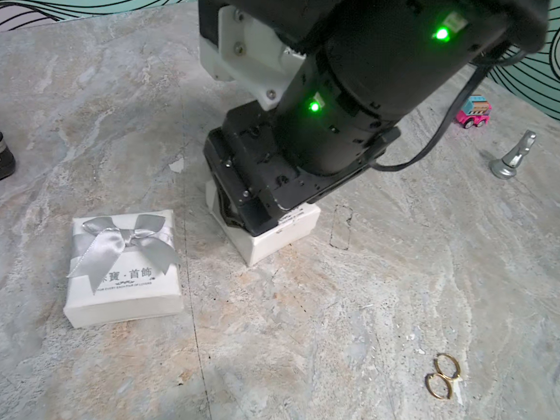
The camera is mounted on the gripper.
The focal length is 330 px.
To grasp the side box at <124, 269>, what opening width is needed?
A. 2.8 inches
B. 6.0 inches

A

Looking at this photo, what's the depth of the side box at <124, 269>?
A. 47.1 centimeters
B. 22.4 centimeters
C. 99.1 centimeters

B

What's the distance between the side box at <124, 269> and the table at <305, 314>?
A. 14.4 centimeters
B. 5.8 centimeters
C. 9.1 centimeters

A

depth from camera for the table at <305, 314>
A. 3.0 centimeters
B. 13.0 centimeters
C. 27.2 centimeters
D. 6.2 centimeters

C

